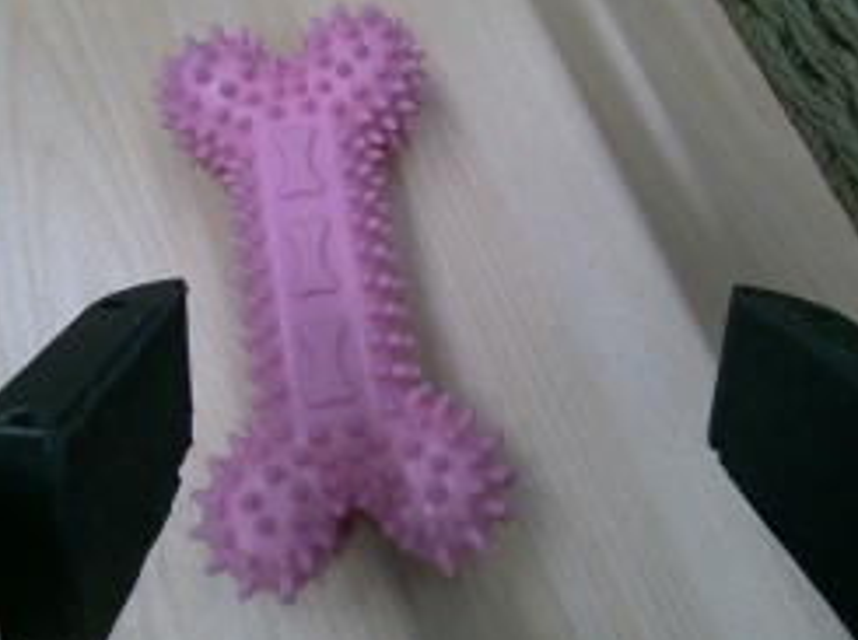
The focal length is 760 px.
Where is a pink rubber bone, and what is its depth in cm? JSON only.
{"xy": [358, 442], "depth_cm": 13.3}
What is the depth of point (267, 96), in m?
0.158
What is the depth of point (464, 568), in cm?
15.2
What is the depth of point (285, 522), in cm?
12.9
